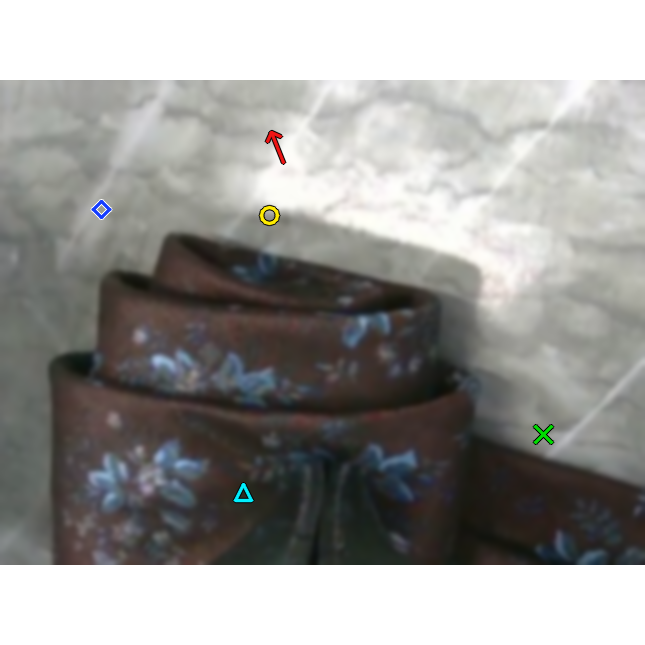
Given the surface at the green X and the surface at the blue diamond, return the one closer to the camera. the surface at the green X
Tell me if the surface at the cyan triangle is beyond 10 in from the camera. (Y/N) N
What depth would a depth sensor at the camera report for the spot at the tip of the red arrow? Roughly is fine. 6 in
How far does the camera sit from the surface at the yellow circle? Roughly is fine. 7 in
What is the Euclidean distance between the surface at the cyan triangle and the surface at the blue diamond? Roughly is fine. 3 in
